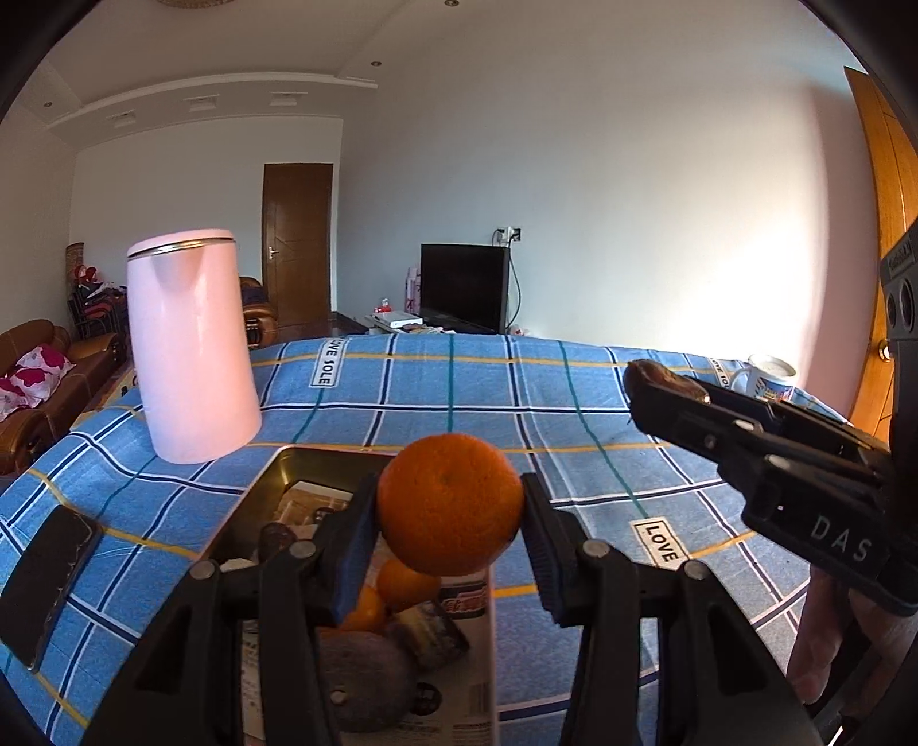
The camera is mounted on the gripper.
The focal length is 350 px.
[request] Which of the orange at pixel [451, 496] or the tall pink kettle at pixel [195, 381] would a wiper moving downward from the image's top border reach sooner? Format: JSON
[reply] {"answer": "the tall pink kettle"}
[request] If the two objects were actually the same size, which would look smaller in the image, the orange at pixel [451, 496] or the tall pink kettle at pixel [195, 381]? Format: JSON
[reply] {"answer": "the tall pink kettle"}
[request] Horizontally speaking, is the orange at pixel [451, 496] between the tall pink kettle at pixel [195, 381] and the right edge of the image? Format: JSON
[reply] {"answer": "yes"}
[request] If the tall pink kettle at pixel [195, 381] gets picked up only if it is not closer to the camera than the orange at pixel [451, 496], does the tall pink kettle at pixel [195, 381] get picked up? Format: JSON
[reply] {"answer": "yes"}
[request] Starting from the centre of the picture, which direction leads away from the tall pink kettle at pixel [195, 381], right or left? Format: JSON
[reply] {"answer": "right"}
